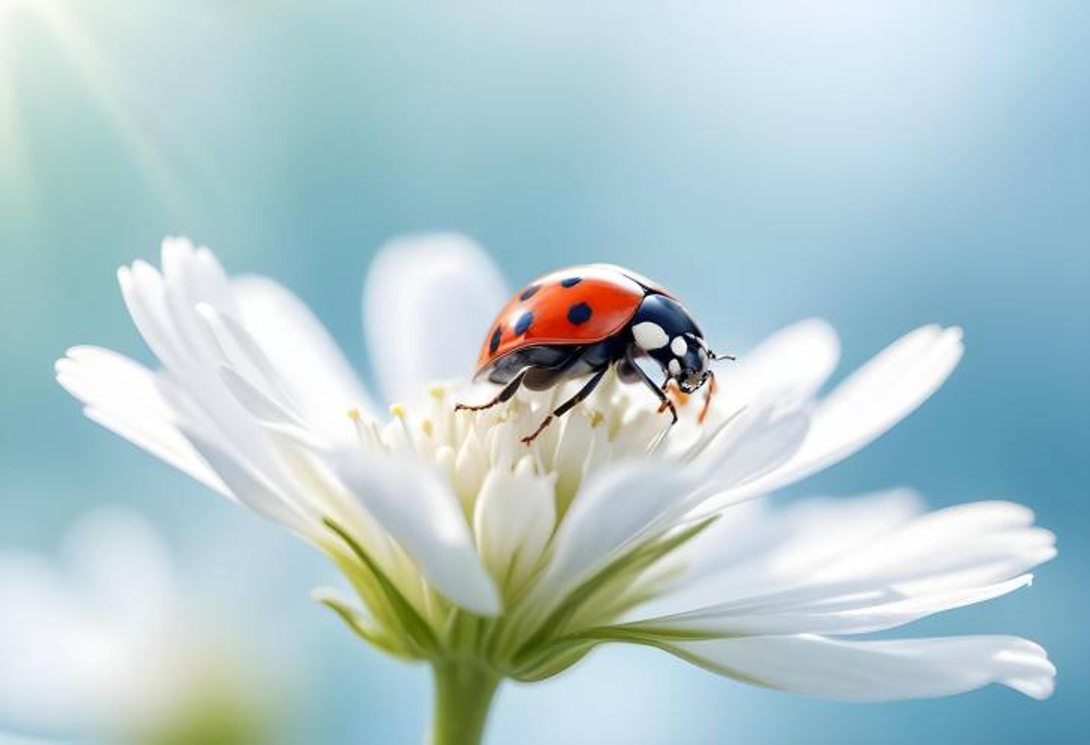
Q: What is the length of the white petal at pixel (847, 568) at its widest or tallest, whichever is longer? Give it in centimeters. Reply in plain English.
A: Around 1.2 centimeters long.
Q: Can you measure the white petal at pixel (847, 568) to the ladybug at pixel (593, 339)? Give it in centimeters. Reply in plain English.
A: About 1.0 centimeters.
